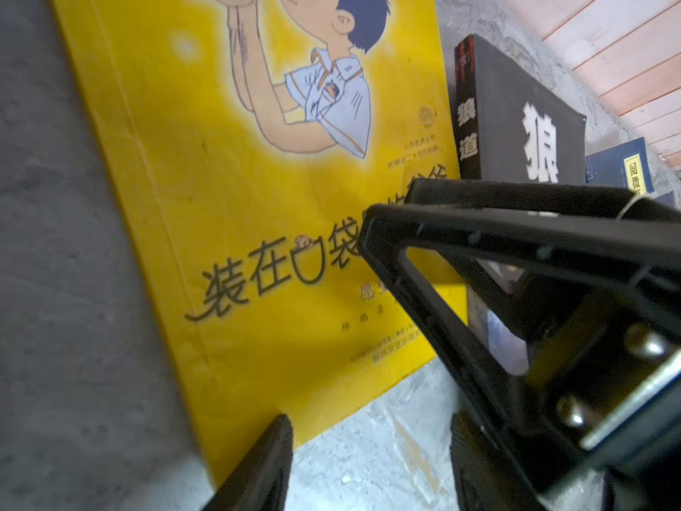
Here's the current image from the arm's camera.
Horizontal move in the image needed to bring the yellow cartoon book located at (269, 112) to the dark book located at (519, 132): right.
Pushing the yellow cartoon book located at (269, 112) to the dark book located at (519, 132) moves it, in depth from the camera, farther
